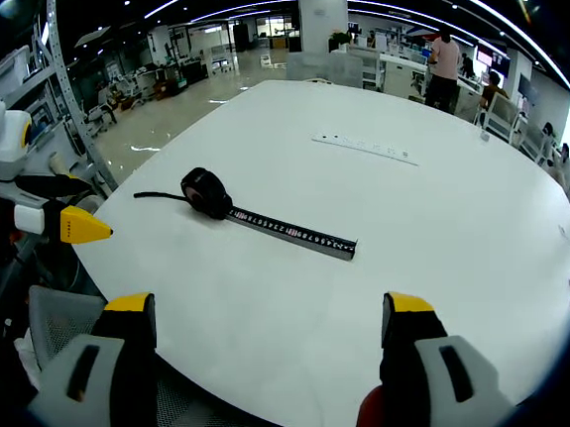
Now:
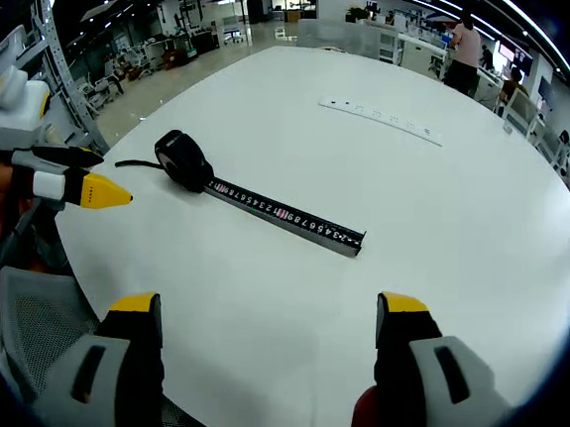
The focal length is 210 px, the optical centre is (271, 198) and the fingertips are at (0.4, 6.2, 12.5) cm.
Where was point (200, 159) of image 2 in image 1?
[222, 191]
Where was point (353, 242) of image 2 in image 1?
[348, 249]
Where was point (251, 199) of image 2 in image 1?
[266, 223]
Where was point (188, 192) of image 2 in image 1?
[211, 219]
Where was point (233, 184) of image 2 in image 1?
[250, 212]
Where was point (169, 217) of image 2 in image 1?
[195, 241]
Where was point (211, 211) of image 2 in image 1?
[231, 234]
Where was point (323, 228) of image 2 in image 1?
[325, 240]
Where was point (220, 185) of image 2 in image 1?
[240, 213]
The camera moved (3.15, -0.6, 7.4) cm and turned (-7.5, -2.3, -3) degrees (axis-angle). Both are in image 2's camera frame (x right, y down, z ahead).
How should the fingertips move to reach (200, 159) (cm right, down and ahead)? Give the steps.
In image 1: (222, 191)
Lens distortion: too large to triangulate
Depth ~ 28.1 cm
Right of the camera ~ -10.0 cm
Down from the camera ~ -5.6 cm
Offset = (right, down, depth) - fingertips = (-10.0, -5.6, 28.1) - (0.4, 6.2, 12.5) = (-10.4, -11.8, 15.6) cm
Would closing now pinch that exact spot? no
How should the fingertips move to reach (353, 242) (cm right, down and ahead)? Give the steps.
In image 1: (348, 249)
Lens distortion: too large to triangulate
Depth ~ 22.3 cm
Right of the camera ~ 9.3 cm
Down from the camera ~ 5.0 cm
Offset = (right, down, depth) - fingertips = (9.3, 5.0, 22.3) - (0.4, 6.2, 12.5) = (8.9, -1.2, 9.8) cm
Would closing now pinch that exact spot? no
